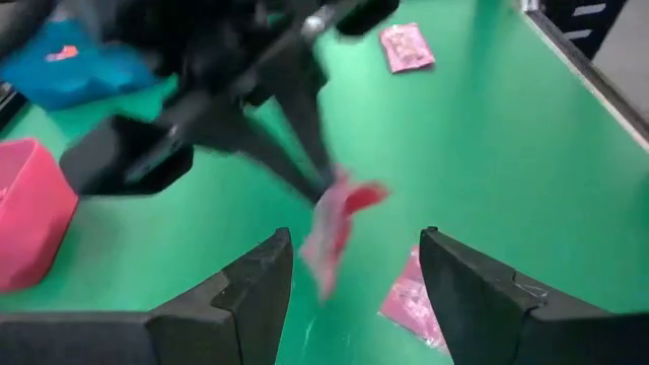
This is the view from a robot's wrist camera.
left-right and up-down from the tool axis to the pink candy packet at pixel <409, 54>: Right by 0.092 m, up by 0.070 m.
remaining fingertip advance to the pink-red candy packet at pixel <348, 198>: 0.050 m.
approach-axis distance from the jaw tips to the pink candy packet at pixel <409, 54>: 0.349 m.
